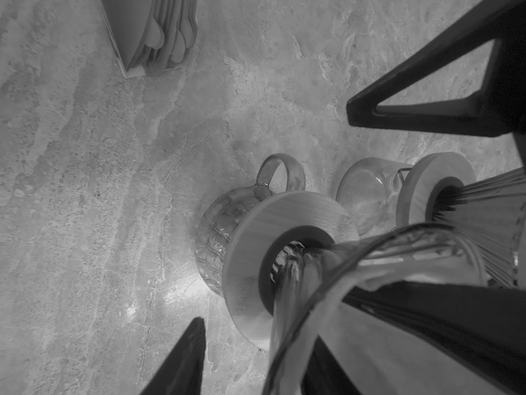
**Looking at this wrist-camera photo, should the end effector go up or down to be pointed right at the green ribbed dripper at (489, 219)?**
up

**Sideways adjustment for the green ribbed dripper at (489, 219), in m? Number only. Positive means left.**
-0.161

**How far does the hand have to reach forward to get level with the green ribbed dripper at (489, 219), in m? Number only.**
0.065

